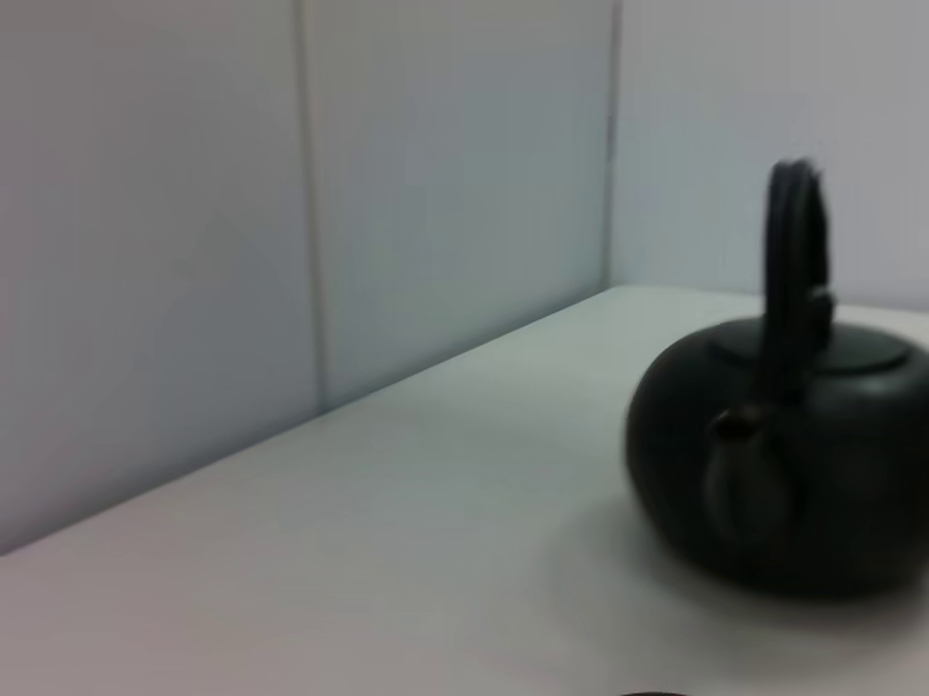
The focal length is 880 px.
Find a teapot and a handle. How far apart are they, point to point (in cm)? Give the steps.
Teapot: at (778, 427), depth ≈ 30.0 cm
Handle: at (799, 297), depth ≈ 30.1 cm
Gap in the image plane ≈ 4.4 cm
Depth gap = 30.1 − 30.0 = 0.1 cm
Distance = √(gap in the image plane² + depth gap²) = √(4.4² + 0.1²) = 4.4 cm
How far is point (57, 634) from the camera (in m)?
0.330
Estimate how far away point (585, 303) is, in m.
0.791
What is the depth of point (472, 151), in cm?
63.3
